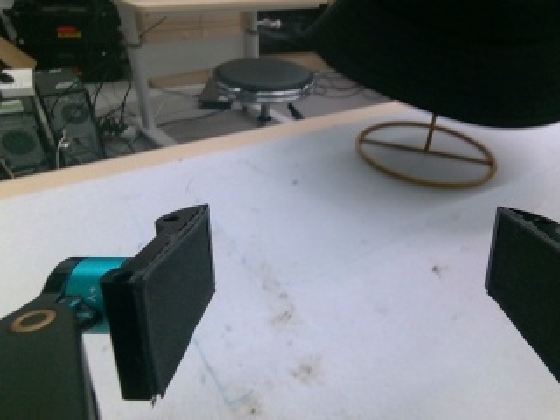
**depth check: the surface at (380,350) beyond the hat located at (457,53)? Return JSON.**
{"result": false}

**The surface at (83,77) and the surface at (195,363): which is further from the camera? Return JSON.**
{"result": "surface at (83,77)"}

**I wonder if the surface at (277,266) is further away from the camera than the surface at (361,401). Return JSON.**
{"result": true}

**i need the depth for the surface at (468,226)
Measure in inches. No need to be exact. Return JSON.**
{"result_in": 12}

